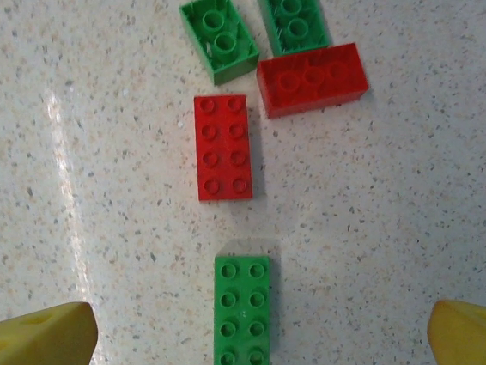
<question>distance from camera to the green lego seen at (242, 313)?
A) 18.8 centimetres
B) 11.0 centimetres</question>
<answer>A</answer>
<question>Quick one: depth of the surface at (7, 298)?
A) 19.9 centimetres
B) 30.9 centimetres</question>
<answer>A</answer>
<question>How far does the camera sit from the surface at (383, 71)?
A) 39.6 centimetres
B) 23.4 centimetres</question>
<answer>B</answer>
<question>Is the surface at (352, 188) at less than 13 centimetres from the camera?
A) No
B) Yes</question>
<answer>A</answer>
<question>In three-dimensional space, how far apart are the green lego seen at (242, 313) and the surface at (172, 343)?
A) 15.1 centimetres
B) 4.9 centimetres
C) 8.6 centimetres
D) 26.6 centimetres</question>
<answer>B</answer>
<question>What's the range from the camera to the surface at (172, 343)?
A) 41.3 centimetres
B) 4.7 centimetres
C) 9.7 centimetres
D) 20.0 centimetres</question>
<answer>D</answer>
